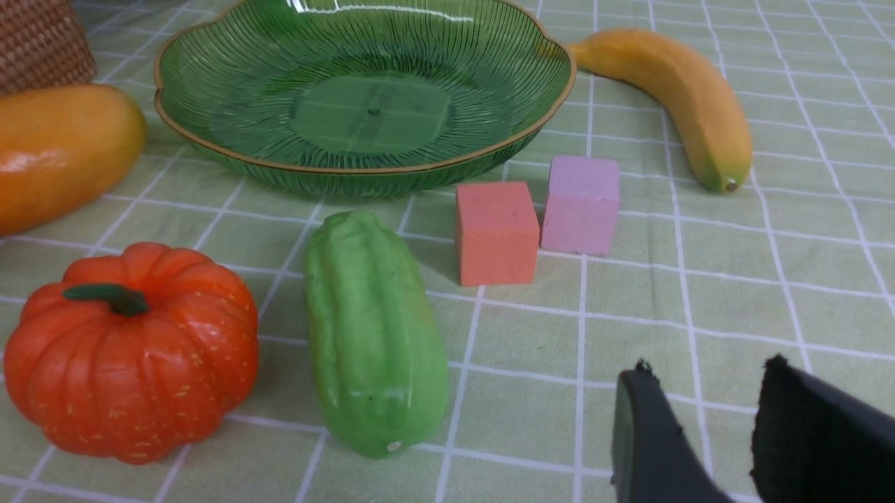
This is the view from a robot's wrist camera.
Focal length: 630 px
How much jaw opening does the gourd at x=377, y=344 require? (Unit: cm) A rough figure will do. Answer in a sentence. The width across the gourd at x=377, y=344 works out to 5 centimetres.
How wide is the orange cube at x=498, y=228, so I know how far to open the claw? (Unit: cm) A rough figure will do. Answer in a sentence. The real width of the orange cube at x=498, y=228 is roughly 4 centimetres.
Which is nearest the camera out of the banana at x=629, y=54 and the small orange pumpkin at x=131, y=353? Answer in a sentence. From the camera's viewpoint, the closer of the banana at x=629, y=54 and the small orange pumpkin at x=131, y=353 is the small orange pumpkin.
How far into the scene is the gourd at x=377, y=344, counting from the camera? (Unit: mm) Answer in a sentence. The gourd at x=377, y=344 is at a depth of 223 millimetres.
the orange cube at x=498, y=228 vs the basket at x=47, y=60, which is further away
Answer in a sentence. In terms of distance to the camera, between the orange cube at x=498, y=228 and the basket at x=47, y=60 the larger belongs to the basket.
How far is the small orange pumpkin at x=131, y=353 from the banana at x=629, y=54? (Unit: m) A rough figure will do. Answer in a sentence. A string stretched from the small orange pumpkin at x=131, y=353 to the banana at x=629, y=54 would measure 0.36 metres.
